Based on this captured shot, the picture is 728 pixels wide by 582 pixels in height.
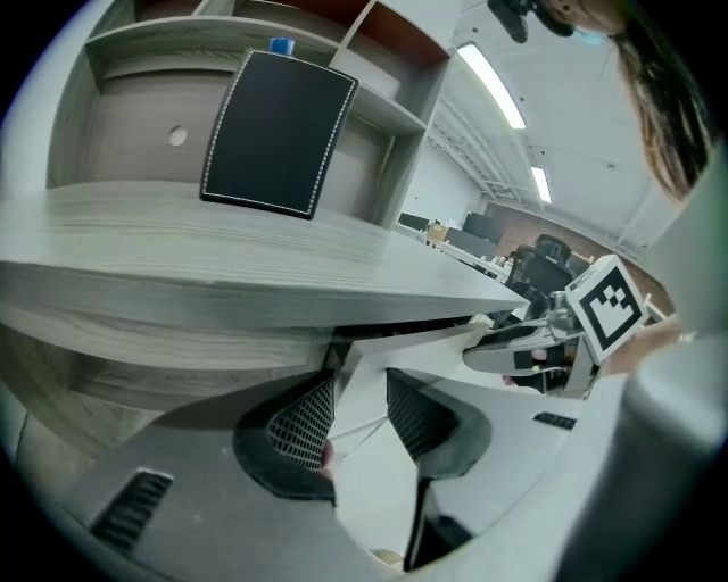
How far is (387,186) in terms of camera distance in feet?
1.383

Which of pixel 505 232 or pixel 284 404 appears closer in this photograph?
pixel 284 404

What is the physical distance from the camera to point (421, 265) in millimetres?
105

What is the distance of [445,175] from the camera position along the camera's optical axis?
3375 millimetres

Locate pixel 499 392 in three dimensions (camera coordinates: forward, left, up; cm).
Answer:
(6.3, -6.7, -5.0)

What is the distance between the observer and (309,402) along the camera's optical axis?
3.05 inches

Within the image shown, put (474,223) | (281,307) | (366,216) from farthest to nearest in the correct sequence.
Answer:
(474,223) → (366,216) → (281,307)

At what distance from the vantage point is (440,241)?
2.413 meters

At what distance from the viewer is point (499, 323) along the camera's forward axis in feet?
3.814

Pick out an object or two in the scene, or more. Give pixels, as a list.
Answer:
- black pen holder (279, 135)

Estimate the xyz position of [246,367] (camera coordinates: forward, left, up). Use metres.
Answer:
(0.089, 0.072, -0.049)

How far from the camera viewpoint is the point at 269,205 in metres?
0.105

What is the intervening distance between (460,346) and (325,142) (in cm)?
20.8

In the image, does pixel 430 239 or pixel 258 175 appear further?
pixel 430 239

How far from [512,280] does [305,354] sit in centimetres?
161.8

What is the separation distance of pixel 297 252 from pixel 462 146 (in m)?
4.377

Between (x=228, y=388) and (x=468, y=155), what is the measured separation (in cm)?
474.0

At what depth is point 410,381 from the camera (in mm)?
91
